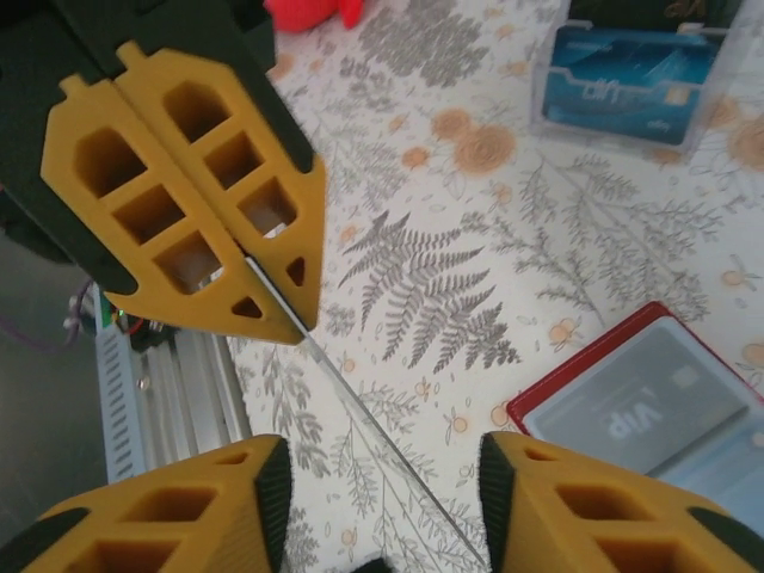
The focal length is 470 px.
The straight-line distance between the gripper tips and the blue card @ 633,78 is 0.291 meters.
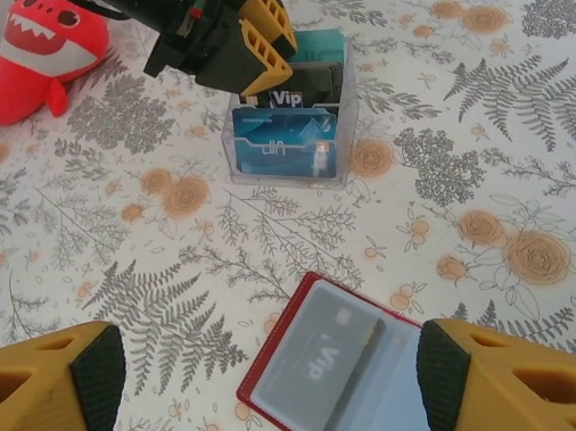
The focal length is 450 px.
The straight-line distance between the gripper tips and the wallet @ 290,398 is 0.232 meters.
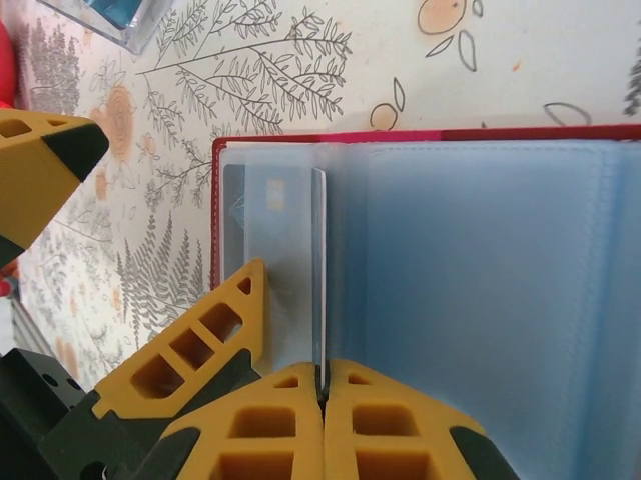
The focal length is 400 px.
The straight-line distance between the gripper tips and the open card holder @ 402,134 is 0.068 meters.
